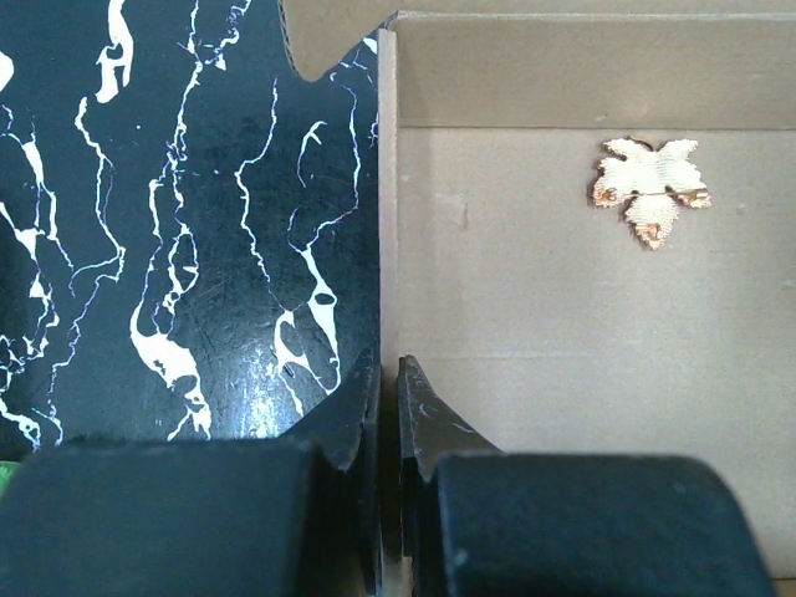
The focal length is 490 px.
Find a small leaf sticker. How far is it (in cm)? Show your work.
Location: (644, 177)
Endpoints: (593, 192), (709, 195)
Size in pixels = sqrt((709 - 593)**2 + (195 - 192)**2) = 116 px
Actual size ~ 4.6 cm
Depth = focal length * actual size / size in pixels = 490 * 4.6 / 116 = 19.4 cm
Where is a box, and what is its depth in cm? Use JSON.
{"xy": [567, 336], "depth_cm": 18.6}
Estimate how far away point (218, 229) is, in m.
0.187
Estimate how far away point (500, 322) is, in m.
0.186
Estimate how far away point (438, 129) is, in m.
0.191
